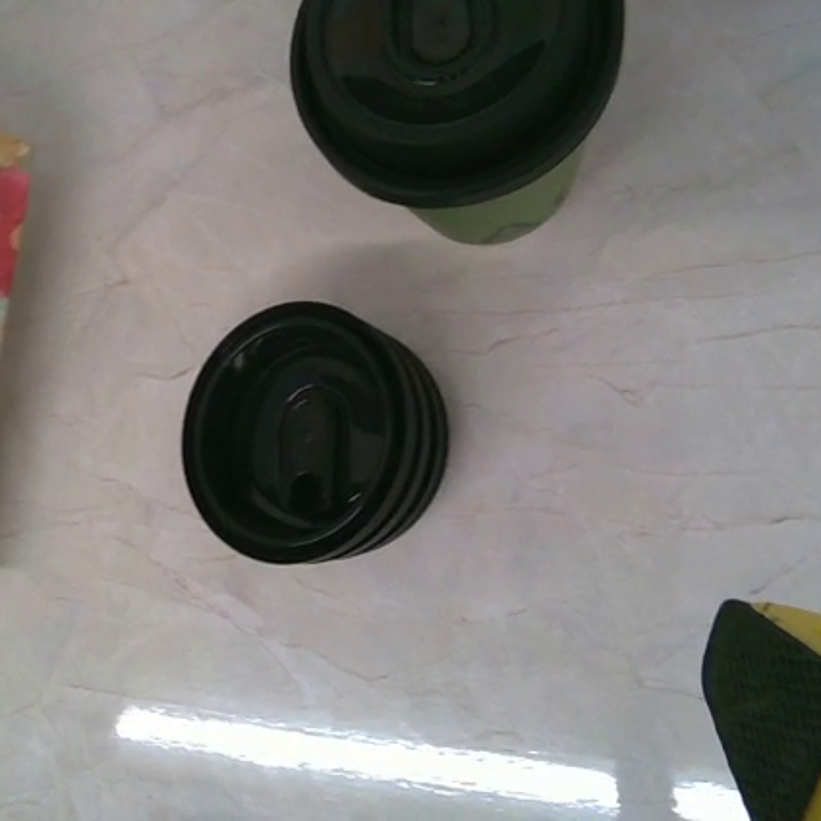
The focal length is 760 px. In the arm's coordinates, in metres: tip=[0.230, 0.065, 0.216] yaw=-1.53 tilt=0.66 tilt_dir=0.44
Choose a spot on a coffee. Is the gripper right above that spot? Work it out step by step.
Coffee: at (460, 39)
Where the gripper would land: (489, 525)
Offset right in the picture ≈ 0.010 m (as if seen from straight overhead; perspective puts the point's pixel left of the landing spot)
Offset up in the picture ≈ 0.128 m
Picture right, in the arm's axes = (cos(yaw), sin(yaw)) = (cos(-1.53), sin(-1.53)) = (0.041, -0.999)
Picture up, in the arm's axes = (-sin(yaw), cos(yaw)) = (0.999, 0.041)
Move = offset right × picture right + offset up × picture up = 0.010 × (0.041, -0.999) + 0.128 × (0.999, 0.041) = (0.128, -0.005) m
Goal = tip + move = (0.230, 0.065) + (0.128, -0.005) = (0.358, 0.060) m
Distance to move = √(0.128² + (-0.005)²) = 0.128 m
Lined up (within 0.02 m)? 0.128 ≥ 0.02, so no
